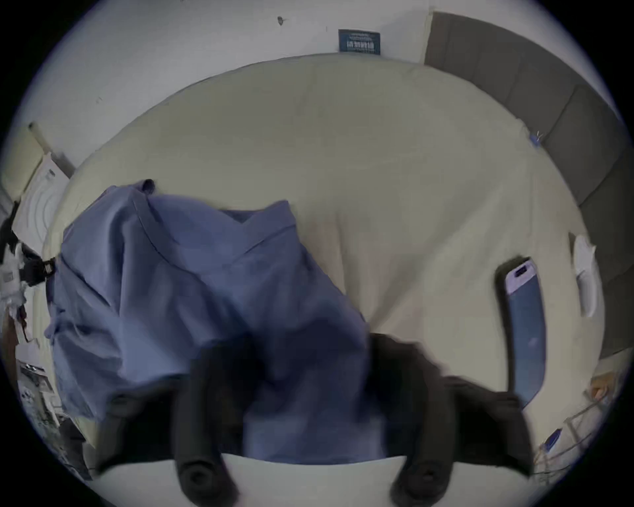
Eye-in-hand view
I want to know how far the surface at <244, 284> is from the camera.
around 4.0in
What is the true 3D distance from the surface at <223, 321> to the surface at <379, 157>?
around 6.9in
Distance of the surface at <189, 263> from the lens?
around 4.3in
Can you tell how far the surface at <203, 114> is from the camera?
around 8.6in
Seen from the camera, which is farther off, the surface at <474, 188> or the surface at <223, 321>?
the surface at <474, 188>
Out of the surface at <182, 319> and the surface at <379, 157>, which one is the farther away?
the surface at <379, 157>
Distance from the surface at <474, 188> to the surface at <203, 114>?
around 15.4in
